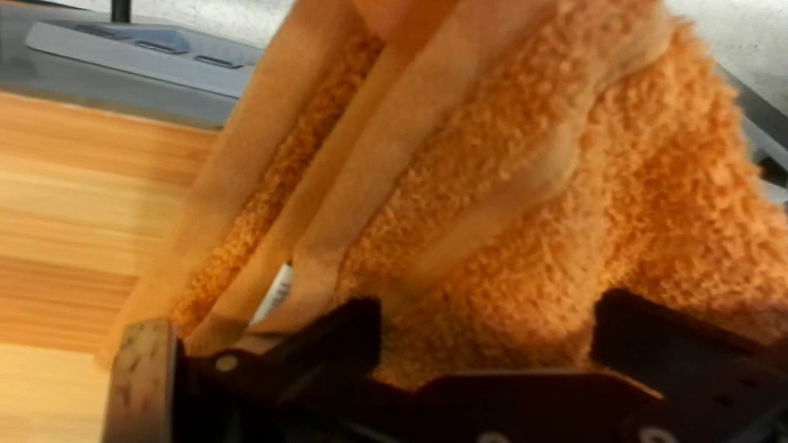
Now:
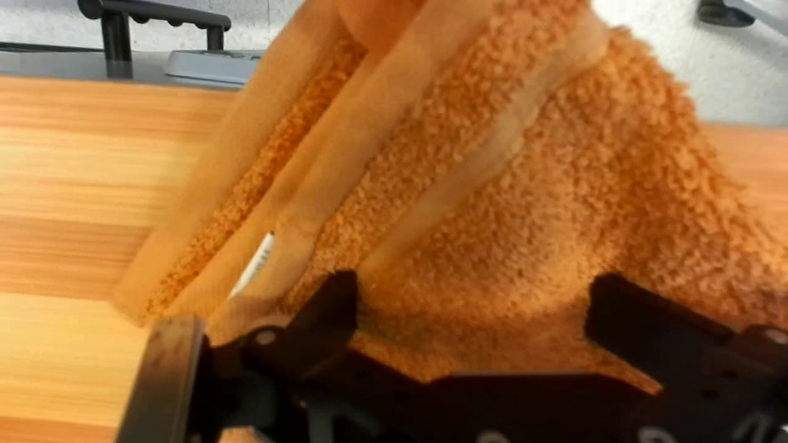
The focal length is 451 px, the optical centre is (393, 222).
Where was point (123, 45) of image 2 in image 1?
out of view
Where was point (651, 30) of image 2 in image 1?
hidden
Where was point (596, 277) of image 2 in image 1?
moved
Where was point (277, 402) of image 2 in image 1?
on the gripper
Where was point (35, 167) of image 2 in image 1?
out of view
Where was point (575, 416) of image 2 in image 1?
on the gripper
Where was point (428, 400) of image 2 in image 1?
on the gripper
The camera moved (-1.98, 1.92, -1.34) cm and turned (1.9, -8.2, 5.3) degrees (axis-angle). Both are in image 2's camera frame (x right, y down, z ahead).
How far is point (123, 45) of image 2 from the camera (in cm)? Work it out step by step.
In image 1: out of view, so can't triangulate
Estimated depth ≈ 28.8 cm
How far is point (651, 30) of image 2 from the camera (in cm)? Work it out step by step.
In image 1: hidden, so can't triangulate
Estimated depth ≈ 66.8 cm
